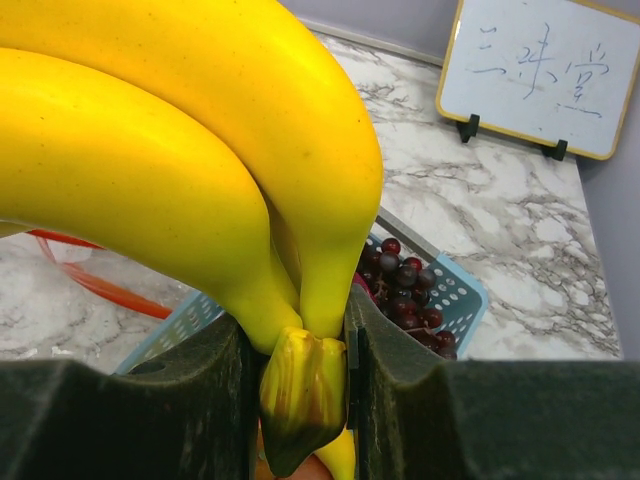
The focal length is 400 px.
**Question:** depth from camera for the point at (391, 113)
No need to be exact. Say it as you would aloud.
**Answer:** five hundred seventy-six millimetres

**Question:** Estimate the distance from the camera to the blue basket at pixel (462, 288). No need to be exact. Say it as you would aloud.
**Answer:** three hundred eighty-six millimetres

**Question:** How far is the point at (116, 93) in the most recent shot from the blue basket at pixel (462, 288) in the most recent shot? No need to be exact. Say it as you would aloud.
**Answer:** three hundred sixty-five millimetres

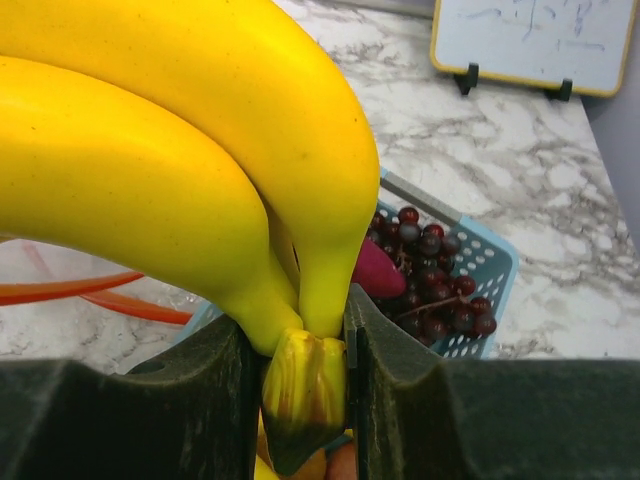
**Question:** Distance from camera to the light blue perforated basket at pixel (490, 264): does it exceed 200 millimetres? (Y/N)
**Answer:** Y

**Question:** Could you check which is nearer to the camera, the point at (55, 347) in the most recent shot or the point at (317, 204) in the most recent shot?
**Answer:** the point at (317, 204) in the most recent shot

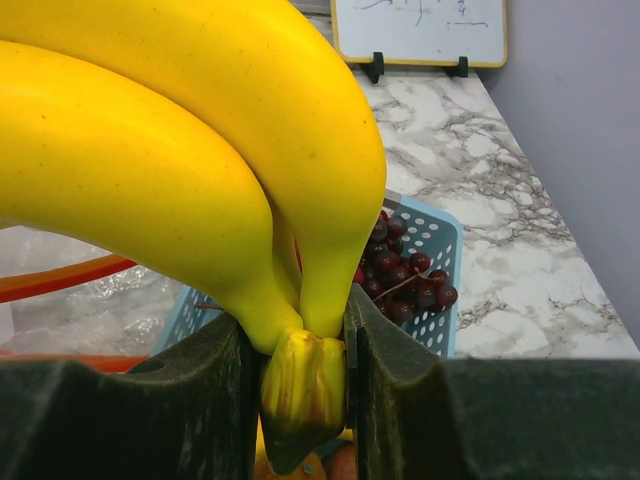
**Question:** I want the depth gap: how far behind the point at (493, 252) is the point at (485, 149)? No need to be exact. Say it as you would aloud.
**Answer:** eighty-four millimetres

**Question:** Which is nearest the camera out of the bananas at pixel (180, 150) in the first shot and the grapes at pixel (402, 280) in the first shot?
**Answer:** the bananas

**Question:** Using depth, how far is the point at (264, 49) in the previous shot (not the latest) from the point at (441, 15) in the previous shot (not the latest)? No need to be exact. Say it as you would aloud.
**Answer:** five hundred thirty-five millimetres

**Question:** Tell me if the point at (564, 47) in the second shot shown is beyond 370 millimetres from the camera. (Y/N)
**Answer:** Y

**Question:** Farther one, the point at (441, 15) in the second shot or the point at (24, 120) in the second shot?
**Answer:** the point at (441, 15) in the second shot

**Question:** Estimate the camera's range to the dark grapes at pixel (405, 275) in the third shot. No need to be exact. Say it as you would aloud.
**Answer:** three hundred twenty-six millimetres

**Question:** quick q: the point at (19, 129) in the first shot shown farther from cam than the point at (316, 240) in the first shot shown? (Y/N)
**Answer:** N

